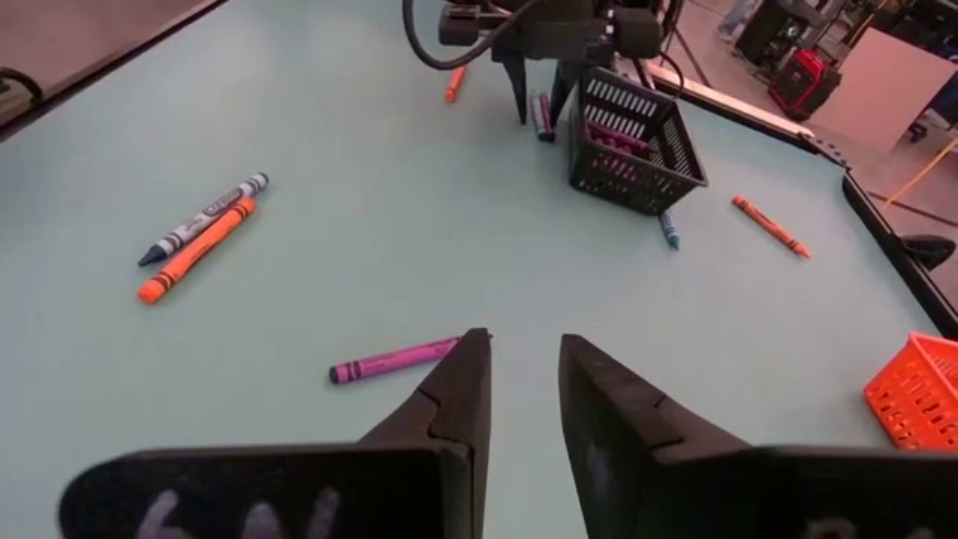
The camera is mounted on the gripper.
end effector lateral offset to the purple crayon at (x=392, y=360): Left by 2.3 in
Camera frame vertical offset sign from the gripper's centerline for the purple crayon at (x=392, y=360): Down
gripper approach distance the purple crayon at (x=392, y=360): 4.5 in
